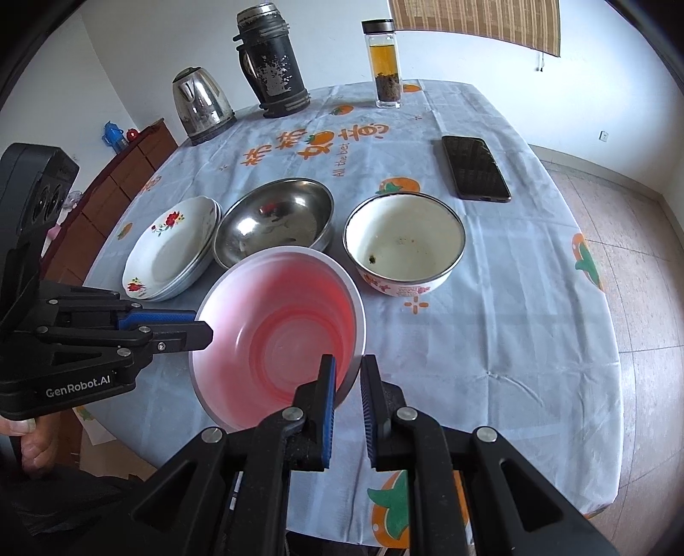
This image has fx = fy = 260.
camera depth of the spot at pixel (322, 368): 11 cm.
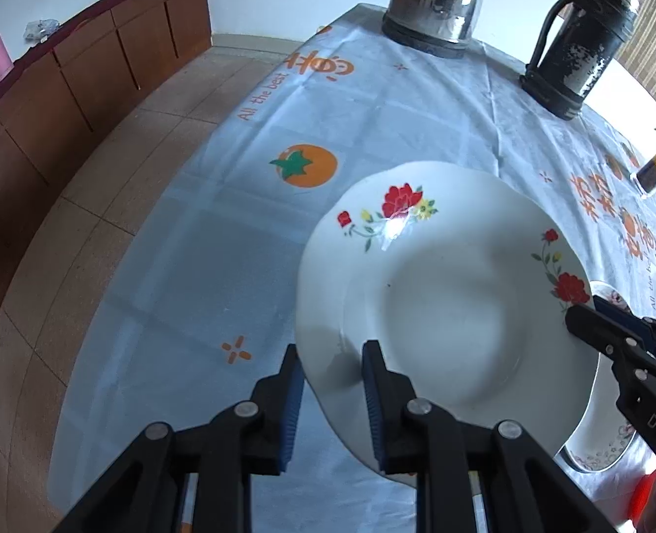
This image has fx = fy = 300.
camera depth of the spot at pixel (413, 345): 14 cm.
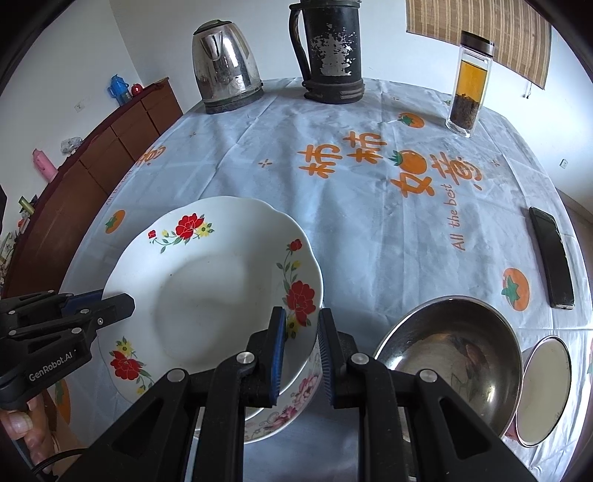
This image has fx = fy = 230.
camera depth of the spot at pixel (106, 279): 25 cm.
